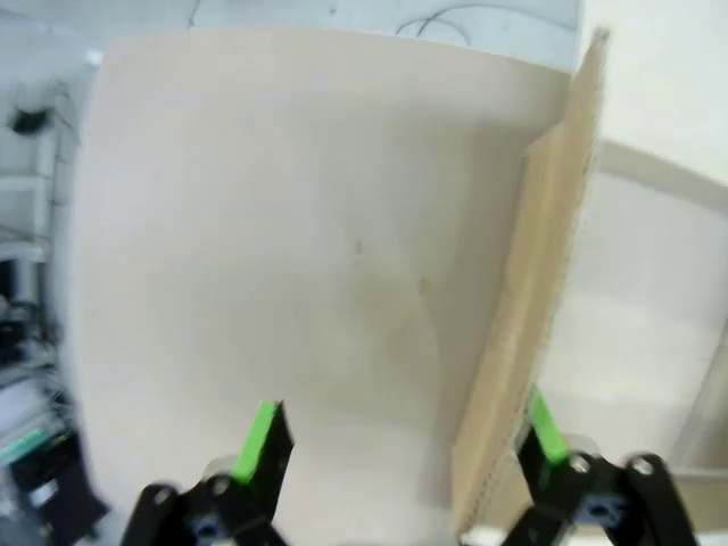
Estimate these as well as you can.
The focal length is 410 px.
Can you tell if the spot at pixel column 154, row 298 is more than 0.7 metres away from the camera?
no
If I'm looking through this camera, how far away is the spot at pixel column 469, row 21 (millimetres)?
1016
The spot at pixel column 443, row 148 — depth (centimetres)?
29.1
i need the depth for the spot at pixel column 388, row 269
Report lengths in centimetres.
31.4
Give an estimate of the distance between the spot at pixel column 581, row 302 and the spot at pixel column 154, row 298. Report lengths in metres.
0.376
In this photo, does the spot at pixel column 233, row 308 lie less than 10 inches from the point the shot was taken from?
no
